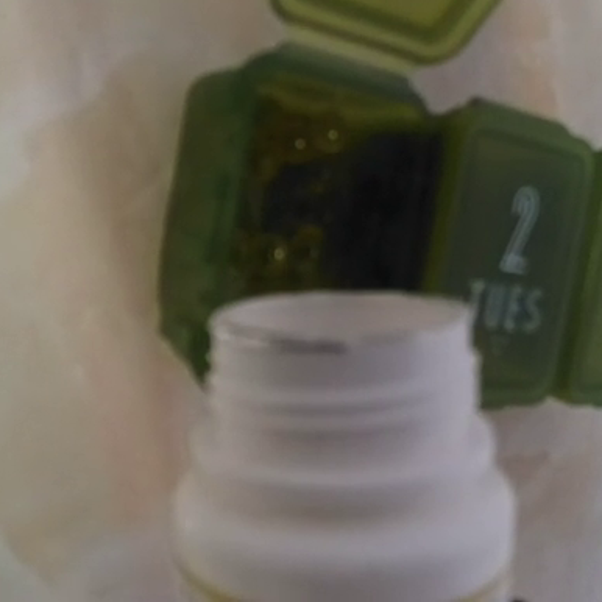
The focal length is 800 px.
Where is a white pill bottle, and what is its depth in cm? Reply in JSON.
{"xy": [343, 481], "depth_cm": 6.1}
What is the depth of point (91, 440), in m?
0.104
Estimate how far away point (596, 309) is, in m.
0.118
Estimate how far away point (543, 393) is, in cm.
11.4
